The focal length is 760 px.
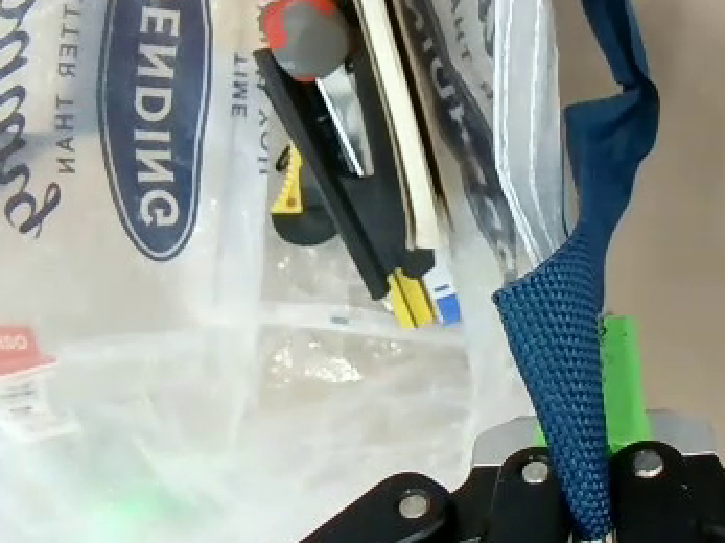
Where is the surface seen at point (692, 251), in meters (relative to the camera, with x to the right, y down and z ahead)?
(0.154, -0.008, 0.334)

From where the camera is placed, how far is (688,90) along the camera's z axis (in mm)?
319

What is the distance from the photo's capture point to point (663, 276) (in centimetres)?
34.1

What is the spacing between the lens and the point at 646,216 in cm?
33.8

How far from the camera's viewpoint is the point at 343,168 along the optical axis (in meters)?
0.254

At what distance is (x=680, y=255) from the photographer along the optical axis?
1.105ft

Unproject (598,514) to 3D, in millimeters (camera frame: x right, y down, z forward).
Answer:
(32, 34, 98)

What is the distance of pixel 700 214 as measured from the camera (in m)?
0.329

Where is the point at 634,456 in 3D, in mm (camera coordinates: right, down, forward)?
(38, 27, 102)

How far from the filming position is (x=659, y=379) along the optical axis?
35.2cm

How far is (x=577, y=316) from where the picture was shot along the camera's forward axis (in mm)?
106

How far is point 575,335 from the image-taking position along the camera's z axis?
10.5 cm
